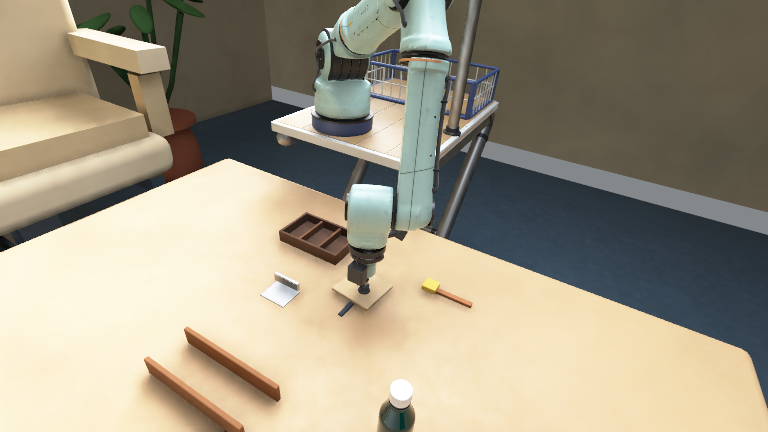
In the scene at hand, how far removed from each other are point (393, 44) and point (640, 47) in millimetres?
2104

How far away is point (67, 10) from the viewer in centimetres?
165.8

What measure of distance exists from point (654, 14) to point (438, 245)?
9.763ft

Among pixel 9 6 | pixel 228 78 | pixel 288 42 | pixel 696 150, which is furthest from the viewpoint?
pixel 288 42

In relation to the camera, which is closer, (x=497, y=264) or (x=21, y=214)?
(x=497, y=264)

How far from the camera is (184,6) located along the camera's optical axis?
2.15m

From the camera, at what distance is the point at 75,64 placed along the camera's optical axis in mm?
1741

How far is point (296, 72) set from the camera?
4.53 m

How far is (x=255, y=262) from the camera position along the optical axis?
0.82 metres

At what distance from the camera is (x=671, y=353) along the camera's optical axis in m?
0.70

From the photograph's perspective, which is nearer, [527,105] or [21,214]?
[21,214]

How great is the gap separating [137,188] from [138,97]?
3.650 feet

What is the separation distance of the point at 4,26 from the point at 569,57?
11.342 ft

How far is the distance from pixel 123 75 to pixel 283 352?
97.94 inches

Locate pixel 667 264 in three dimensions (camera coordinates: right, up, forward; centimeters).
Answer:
(169.0, -28.9, 226.2)

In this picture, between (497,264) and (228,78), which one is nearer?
(497,264)

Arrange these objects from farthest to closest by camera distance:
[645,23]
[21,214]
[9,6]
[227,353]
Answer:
1. [645,23]
2. [9,6]
3. [21,214]
4. [227,353]

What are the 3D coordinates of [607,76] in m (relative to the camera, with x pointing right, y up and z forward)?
(1.785, 1.114, 3.030)

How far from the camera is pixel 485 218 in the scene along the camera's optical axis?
254.3 cm

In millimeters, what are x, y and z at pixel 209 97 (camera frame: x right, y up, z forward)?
(-1667, 1132, 3625)

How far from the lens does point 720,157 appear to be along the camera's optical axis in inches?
114.44

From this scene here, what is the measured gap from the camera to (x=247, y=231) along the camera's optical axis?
0.91 m

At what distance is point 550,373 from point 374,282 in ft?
1.17
